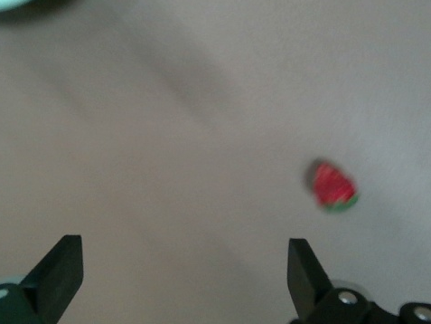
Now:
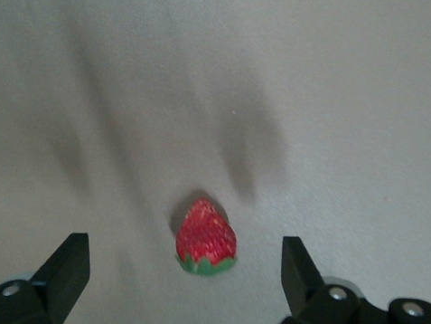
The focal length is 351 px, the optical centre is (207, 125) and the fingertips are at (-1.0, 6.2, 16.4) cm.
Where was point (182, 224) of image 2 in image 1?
[315, 183]
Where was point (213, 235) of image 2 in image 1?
[339, 183]
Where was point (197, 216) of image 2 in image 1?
[324, 175]
